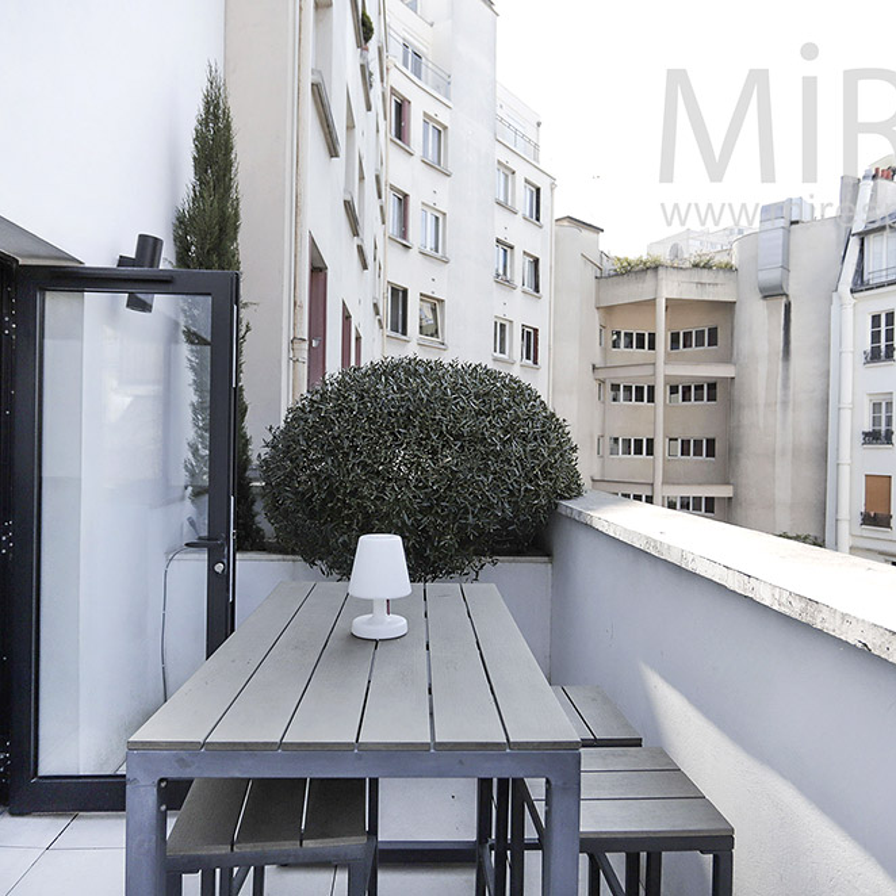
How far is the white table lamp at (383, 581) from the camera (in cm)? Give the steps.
Endpoints: (379, 533), (379, 641)
True span ≈ 24.8 cm
Span in the image = 641 - 533 = 108 px
Focal length ≈ 770 px
Depth = focal length · true span / span in the image = 770 · 24.8 / 108 = 176.8 cm
